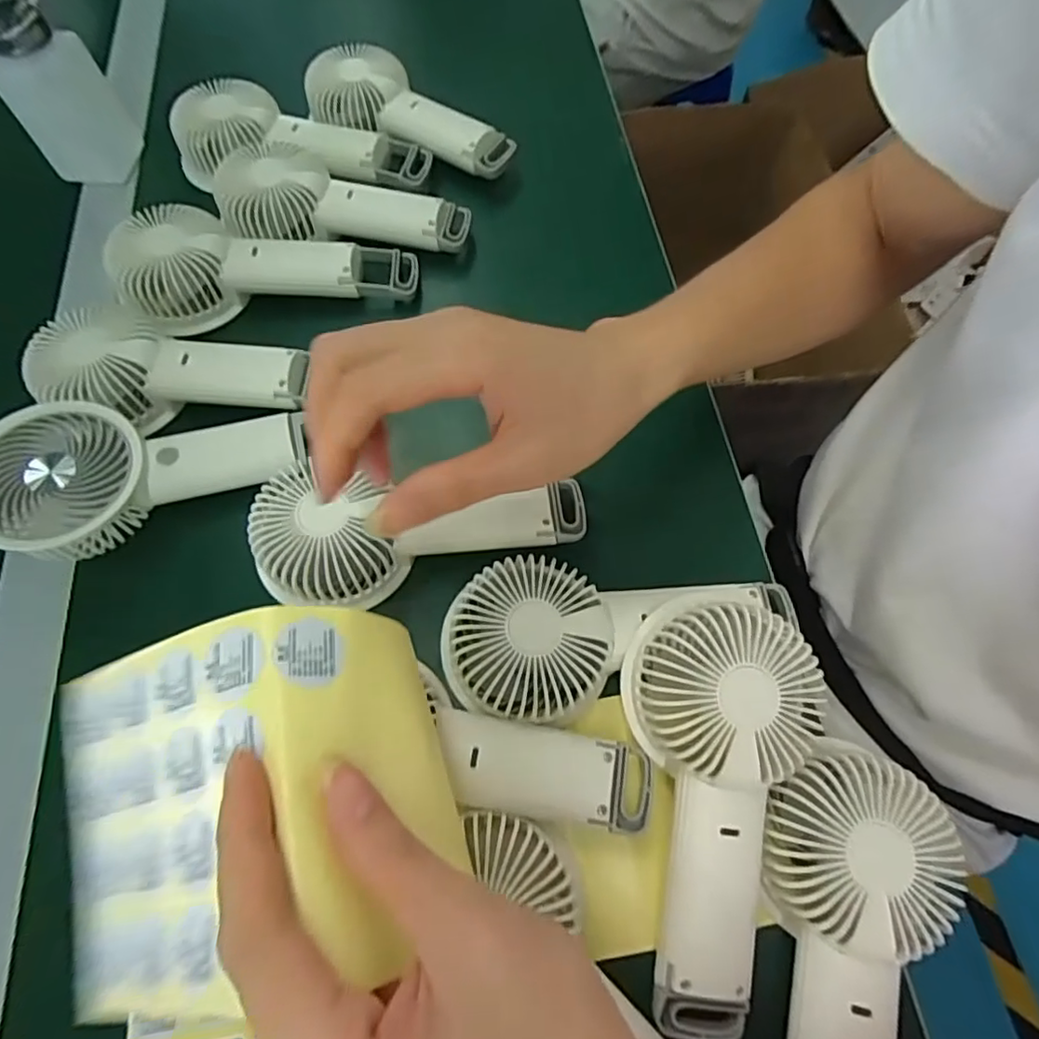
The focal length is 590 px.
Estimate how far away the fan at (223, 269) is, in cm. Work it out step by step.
Edge pixels: (107, 236), (415, 299)
Real size ≈ 21.8 cm
Apparent size = sqrt((415 - 107)^2 + (299 - 236)^2) = 314 px
Depth = focal length * real size / apparent size = 590 * 21.8 / 314 = 41.0 cm
